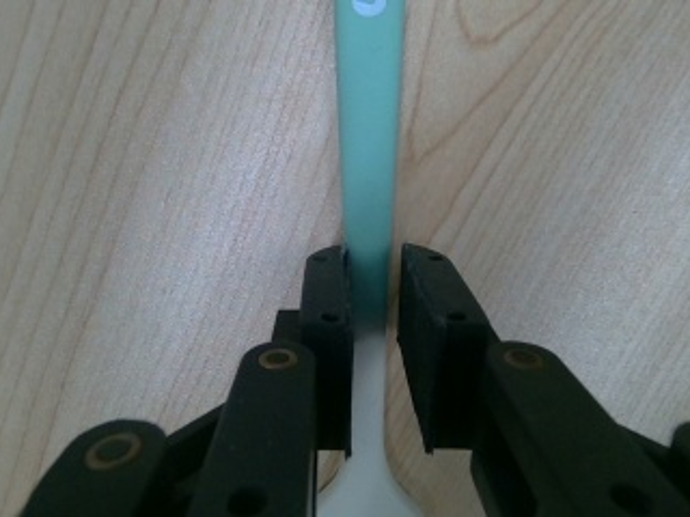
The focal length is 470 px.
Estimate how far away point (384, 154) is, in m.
0.09
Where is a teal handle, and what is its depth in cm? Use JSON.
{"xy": [374, 147], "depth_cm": 8.6}
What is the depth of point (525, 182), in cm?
10.5
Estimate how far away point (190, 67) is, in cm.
10.5
